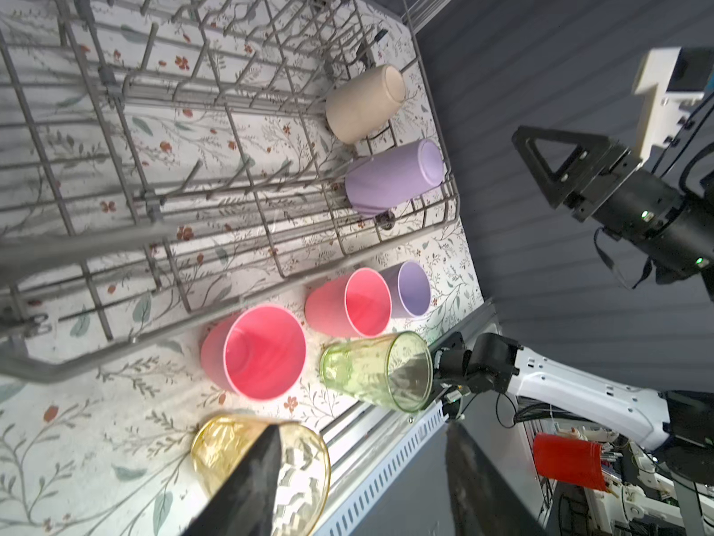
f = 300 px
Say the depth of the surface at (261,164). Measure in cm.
41.7 cm
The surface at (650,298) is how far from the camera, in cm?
59.0 cm
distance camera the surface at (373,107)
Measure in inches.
16.3 in
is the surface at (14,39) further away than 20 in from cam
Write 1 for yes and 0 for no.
0
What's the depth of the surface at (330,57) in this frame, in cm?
55.1 cm
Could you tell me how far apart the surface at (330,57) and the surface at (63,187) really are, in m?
0.456 m
